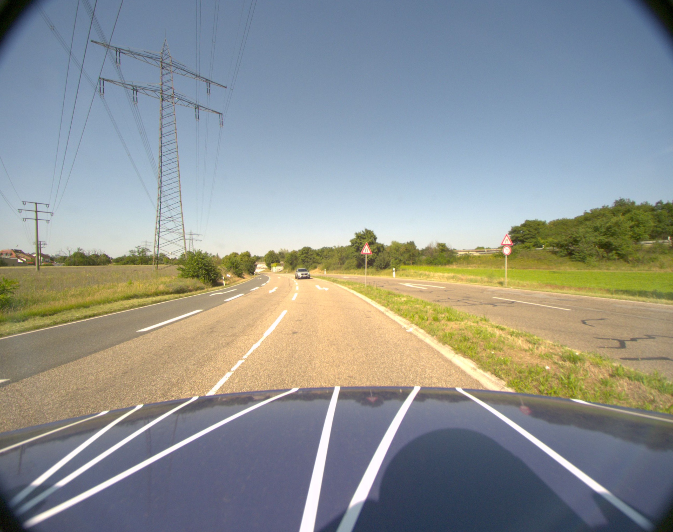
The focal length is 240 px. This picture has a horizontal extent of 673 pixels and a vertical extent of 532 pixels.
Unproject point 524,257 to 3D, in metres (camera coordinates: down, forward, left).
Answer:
(-2.28, 49.63, -39.18)

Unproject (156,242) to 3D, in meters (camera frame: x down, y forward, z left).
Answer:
(-5.93, 53.38, 40.89)

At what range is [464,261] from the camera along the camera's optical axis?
2335 inches

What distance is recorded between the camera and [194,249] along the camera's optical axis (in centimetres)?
2665

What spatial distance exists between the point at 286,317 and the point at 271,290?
11.3 metres

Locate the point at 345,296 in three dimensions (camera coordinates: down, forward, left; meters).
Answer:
(1.54, 12.91, -0.40)

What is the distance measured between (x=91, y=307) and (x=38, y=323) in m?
2.55

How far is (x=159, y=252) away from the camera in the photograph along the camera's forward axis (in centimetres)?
5619

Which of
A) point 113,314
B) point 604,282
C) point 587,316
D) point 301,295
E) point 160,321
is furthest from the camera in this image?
point 604,282

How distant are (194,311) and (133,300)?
21.1ft

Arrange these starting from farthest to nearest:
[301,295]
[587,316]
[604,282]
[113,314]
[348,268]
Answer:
[348,268]
[604,282]
[301,295]
[113,314]
[587,316]

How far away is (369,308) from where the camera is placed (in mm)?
9136

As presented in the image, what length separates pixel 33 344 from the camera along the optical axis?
19.4ft

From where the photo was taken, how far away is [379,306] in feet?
28.8

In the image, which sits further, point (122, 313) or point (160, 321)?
point (122, 313)

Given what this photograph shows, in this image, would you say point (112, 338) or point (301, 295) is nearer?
point (112, 338)

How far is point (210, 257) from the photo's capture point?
88.4 ft

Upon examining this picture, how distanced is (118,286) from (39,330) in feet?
41.2

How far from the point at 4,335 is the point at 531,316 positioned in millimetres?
15550

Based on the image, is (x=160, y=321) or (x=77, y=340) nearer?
(x=77, y=340)

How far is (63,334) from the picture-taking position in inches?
269

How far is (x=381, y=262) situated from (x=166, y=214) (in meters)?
48.2

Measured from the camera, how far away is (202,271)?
84.6ft
